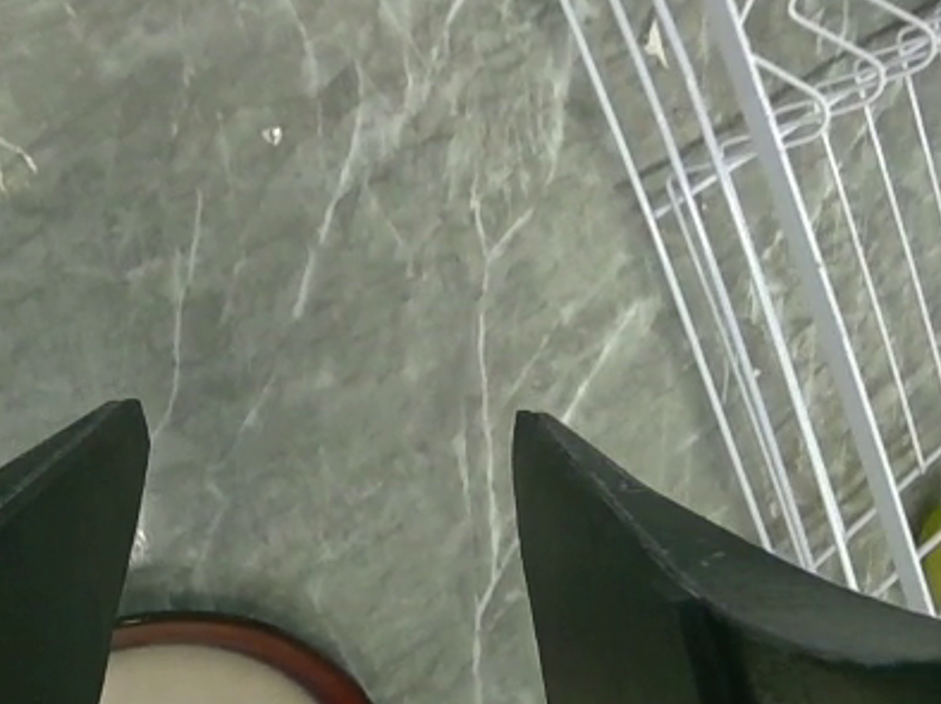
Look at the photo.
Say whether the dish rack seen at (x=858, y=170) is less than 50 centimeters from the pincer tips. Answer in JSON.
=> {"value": true}
